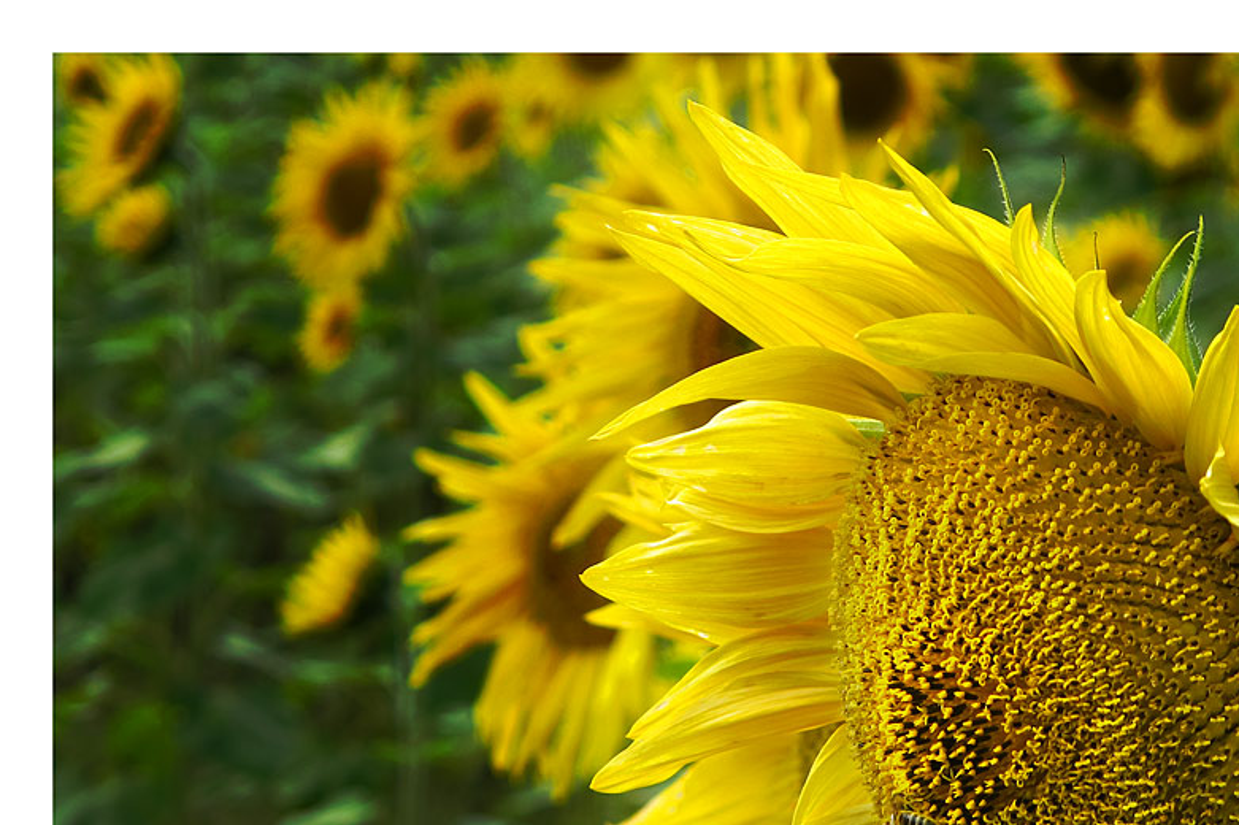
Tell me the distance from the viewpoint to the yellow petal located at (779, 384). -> 60.4 cm, roughly.
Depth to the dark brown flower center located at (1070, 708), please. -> Close to 54.0 cm.
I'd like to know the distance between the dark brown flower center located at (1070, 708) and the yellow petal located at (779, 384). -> ~13.0 cm
